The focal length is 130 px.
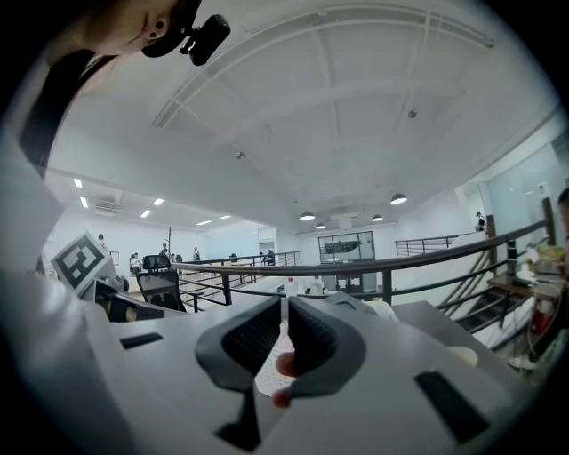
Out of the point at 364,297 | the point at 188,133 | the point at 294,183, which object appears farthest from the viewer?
the point at 294,183

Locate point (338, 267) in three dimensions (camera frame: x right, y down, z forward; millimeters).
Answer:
(362, 261, 869)

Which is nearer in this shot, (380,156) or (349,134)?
(349,134)

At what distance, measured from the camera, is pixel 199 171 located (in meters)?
2.432

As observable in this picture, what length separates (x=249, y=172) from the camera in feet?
11.903

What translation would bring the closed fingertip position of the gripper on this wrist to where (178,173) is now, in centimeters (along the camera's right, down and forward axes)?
(-204.2, -113.0, 194.7)

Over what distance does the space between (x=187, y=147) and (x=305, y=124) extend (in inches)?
97.24

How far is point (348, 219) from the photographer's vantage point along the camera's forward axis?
613.7 cm

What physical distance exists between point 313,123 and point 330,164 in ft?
4.871

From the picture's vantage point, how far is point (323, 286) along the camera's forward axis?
7.284m

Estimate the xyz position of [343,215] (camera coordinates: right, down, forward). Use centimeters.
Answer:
(283.6, -70.8, 623.8)

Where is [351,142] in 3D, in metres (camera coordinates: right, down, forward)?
(1.649, -2.186, 2.811)

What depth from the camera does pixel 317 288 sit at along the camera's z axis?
23.821 ft

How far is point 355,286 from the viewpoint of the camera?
657.0 cm

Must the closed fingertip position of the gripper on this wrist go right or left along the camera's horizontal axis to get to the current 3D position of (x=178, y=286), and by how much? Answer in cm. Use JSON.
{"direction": "left", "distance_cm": 134.3}

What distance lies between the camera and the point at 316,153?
3197 mm

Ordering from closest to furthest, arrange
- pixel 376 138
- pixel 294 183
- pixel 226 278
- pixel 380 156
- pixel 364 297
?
1. pixel 364 297
2. pixel 226 278
3. pixel 376 138
4. pixel 380 156
5. pixel 294 183

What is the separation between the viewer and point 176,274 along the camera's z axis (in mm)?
1417

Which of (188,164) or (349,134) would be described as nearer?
(188,164)

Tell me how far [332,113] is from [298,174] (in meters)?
2.061

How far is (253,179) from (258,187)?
311 mm

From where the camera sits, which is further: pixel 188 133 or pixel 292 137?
pixel 292 137

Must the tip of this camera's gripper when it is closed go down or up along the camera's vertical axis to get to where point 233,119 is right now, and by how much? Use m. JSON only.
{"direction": "up", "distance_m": 2.162}

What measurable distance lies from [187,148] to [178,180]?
68.2 cm

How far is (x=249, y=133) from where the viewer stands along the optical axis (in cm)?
244.0

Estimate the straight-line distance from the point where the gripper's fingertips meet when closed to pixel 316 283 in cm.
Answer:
811.2

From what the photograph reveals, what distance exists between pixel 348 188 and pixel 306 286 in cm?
587.5
